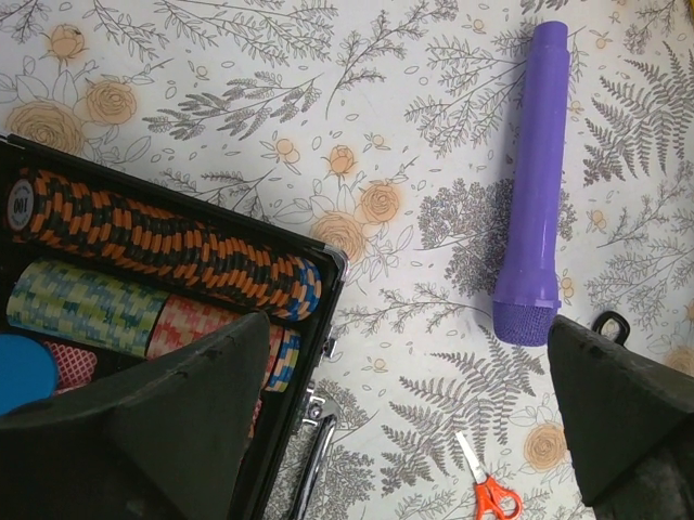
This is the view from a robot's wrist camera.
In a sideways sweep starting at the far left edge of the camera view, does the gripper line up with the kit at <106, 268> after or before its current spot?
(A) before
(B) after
A
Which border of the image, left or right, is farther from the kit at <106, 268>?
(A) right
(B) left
A
